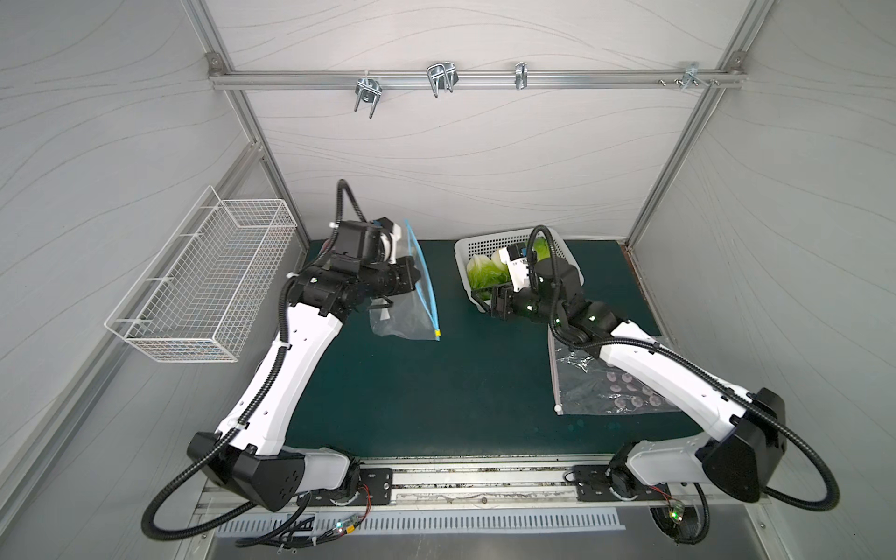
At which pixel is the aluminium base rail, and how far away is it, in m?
(451, 479), 0.765 m
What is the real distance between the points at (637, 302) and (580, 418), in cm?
45.4
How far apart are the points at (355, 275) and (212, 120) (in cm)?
61.5
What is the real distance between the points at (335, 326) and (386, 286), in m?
0.141
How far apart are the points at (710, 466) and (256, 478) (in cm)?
55.8
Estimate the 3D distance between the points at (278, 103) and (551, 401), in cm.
104.5
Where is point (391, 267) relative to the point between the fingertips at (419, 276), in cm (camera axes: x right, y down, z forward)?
-4.0, -1.8, -9.9
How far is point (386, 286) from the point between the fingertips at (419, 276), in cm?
13.6
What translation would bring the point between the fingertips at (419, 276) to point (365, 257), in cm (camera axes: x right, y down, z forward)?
-6.4, -3.0, -18.6
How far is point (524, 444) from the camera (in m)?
0.818
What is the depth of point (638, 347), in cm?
49.8
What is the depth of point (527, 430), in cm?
83.6
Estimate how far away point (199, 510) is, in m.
0.729
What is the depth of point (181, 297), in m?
0.660
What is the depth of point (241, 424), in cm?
38.7
